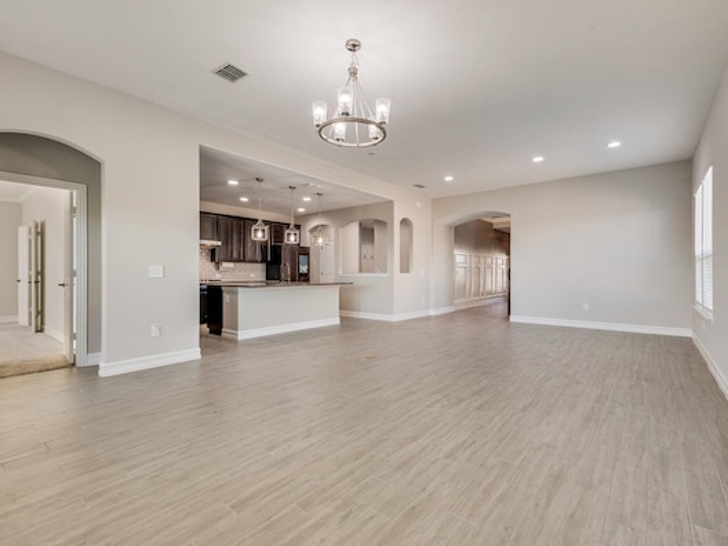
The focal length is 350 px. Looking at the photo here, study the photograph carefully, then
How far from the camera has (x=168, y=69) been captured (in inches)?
137

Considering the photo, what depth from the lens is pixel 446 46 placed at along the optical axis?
299cm

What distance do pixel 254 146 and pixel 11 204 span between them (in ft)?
21.5

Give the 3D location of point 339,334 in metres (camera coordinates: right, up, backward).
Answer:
(-0.43, -1.12, -6.50)

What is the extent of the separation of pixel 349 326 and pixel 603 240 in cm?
533

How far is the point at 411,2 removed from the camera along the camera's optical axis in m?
2.52

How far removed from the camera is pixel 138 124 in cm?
407

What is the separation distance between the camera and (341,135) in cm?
319

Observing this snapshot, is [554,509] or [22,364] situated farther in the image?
[22,364]

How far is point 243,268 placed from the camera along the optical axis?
9980 millimetres

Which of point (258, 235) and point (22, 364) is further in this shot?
point (258, 235)

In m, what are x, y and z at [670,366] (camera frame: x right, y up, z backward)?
(3.68, -1.12, -4.11)

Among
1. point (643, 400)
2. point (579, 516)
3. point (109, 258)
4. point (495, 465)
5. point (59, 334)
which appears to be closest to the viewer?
point (579, 516)

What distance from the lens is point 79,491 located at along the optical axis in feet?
6.22

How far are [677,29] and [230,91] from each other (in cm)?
409

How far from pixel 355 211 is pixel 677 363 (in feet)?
22.9

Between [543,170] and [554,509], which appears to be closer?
[554,509]

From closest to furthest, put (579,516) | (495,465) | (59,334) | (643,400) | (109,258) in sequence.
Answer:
(579,516)
(495,465)
(643,400)
(109,258)
(59,334)

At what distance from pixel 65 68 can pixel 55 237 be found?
10.5 ft

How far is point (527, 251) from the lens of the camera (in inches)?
304

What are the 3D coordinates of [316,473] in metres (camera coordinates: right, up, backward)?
(-0.27, -1.14, -2.03)

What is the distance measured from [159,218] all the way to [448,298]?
756cm

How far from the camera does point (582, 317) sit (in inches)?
277
